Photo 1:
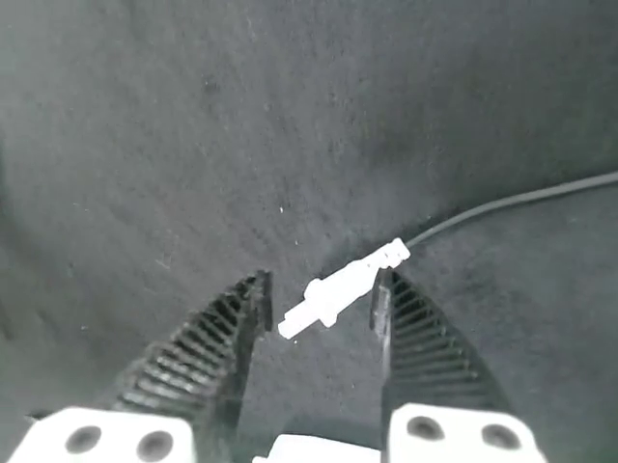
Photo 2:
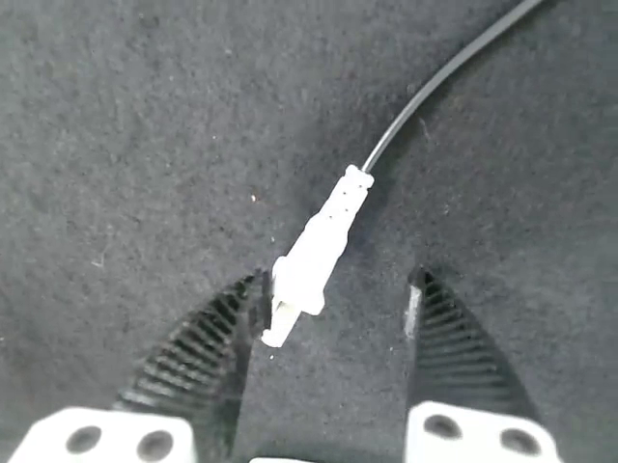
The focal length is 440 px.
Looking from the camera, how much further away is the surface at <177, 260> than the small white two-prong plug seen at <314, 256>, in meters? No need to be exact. 0.02 metres.
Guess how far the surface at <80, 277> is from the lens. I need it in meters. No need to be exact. 0.14 metres.
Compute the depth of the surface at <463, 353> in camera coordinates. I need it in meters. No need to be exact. 0.09 metres.
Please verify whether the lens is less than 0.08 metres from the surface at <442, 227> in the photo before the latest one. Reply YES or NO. NO.
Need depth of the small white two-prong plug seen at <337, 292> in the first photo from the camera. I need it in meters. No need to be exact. 0.16 metres.
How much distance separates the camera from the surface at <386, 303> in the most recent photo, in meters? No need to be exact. 0.13 metres.
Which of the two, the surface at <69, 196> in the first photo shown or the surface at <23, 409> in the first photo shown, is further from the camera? The surface at <23, 409> in the first photo shown.
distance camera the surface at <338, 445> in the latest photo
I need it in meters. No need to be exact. 0.15 metres.
